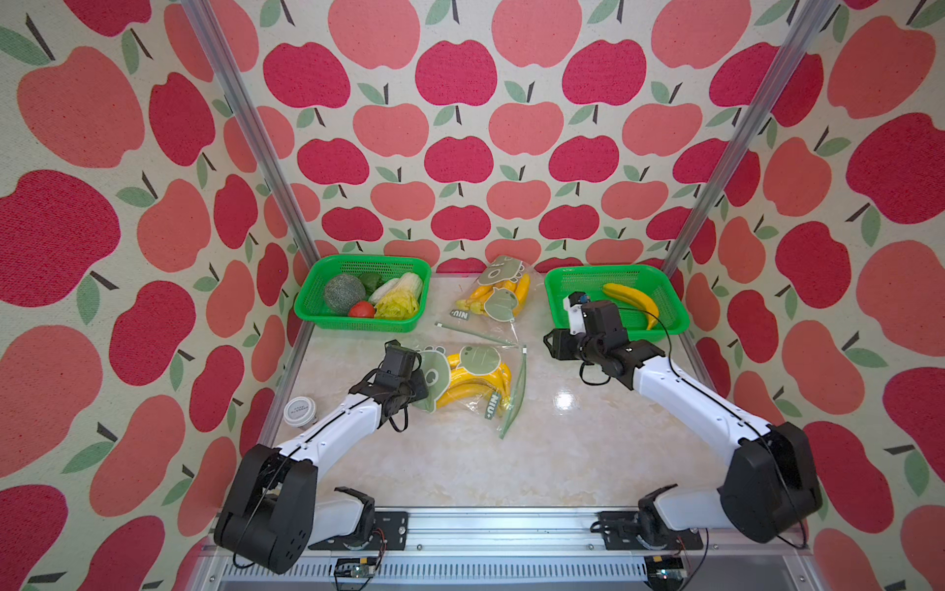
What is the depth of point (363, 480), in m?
0.823
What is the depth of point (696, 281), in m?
1.112
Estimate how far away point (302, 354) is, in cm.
104.7
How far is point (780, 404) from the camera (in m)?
0.791
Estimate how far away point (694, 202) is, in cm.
106.0
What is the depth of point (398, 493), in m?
0.810
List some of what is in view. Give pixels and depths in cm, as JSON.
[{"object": "zip-top bag with dinosaur print", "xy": [472, 377], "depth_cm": 88.5}, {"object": "aluminium base rail", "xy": [401, 549], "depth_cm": 73.0}, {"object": "green basket with vegetables", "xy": [361, 292], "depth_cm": 108.0}, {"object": "bananas in far bag", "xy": [475, 302], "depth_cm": 108.9}, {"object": "small white lidded bottle", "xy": [300, 412], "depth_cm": 85.5}, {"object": "green broccoli head", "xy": [342, 291], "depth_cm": 104.8}]
